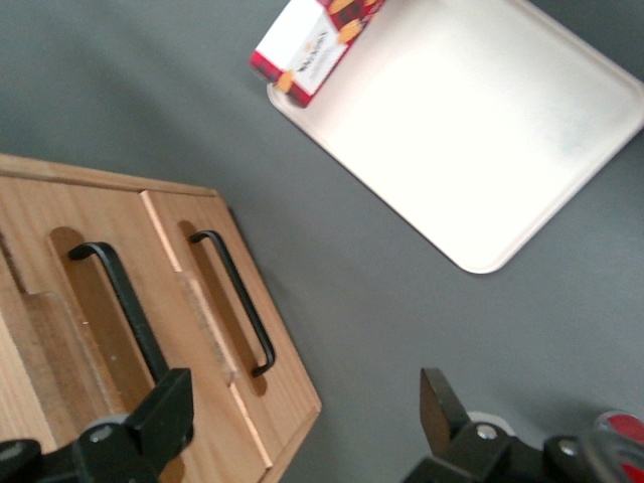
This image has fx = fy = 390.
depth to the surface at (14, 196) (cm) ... 27.3
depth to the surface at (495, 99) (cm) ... 45.1
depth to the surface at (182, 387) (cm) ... 13.1
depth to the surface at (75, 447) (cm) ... 9.2
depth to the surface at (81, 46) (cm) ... 60.5
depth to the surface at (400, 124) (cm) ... 48.2
